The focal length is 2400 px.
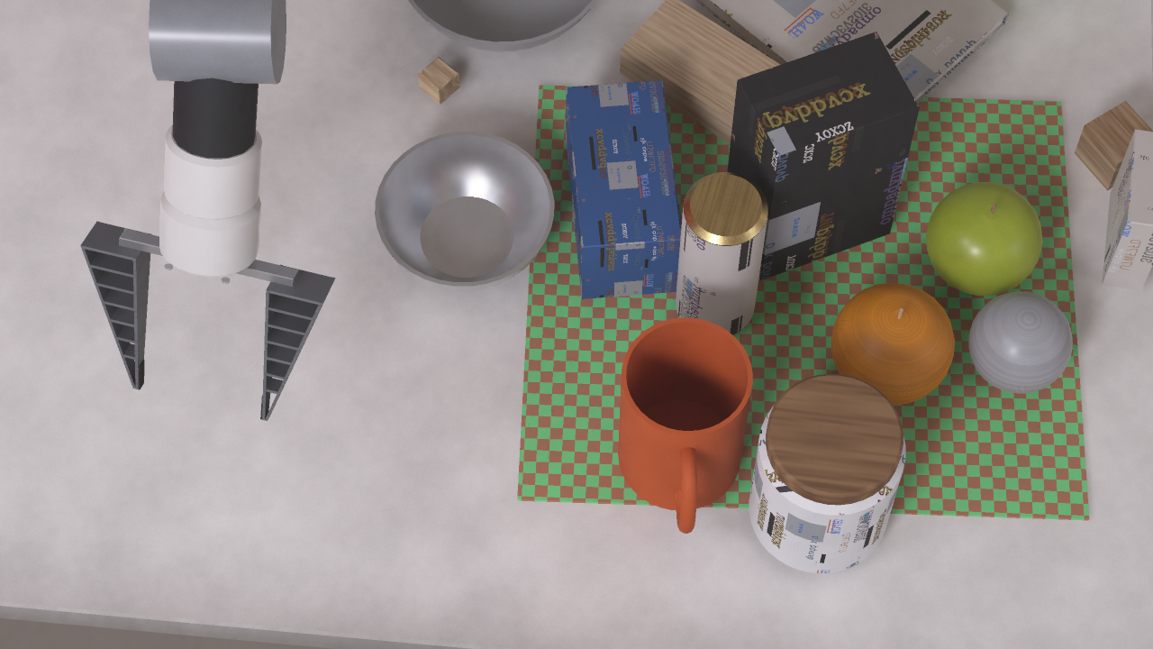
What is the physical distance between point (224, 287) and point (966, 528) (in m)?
0.519

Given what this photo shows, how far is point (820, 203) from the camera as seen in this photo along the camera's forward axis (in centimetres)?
155.7

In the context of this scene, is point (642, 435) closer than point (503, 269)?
Yes

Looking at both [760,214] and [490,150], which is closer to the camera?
[760,214]

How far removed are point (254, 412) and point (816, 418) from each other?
0.382 m

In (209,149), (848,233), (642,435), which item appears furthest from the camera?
(848,233)

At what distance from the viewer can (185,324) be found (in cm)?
160.8

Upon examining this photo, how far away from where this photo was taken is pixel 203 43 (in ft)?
4.149

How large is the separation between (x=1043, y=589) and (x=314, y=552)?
46.4cm

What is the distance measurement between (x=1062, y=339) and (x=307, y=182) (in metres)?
0.524

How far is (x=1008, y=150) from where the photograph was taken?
167.0 centimetres

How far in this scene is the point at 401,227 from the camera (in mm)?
1622

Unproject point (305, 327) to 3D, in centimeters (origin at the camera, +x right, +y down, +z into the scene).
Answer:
(-15.7, 0.2, 139.3)

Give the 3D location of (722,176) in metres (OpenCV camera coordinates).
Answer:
(0.092, -0.093, 1.503)

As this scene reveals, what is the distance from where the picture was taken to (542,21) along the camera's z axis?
1.717m

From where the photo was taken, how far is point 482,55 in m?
1.709

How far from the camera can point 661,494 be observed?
5.005 ft
